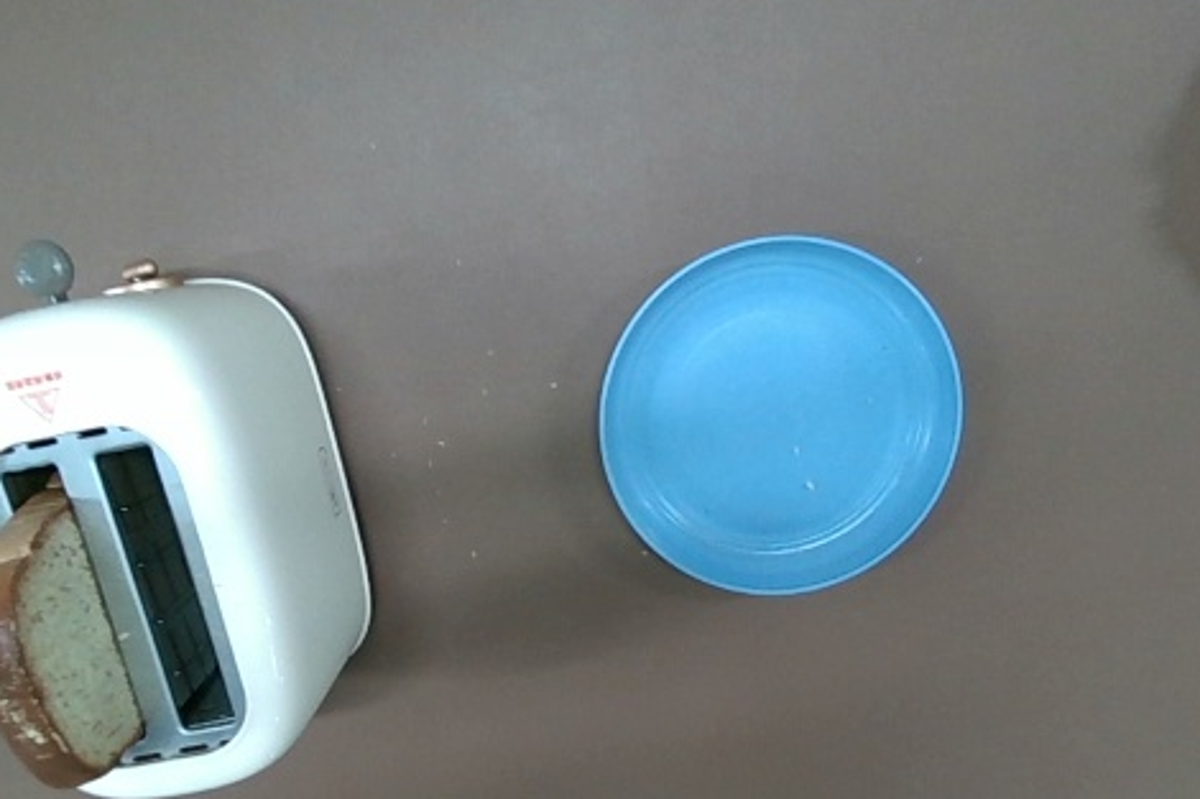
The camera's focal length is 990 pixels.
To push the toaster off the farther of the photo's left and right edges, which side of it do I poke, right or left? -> Left
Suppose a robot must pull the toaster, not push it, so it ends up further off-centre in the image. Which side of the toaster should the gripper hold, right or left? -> Left
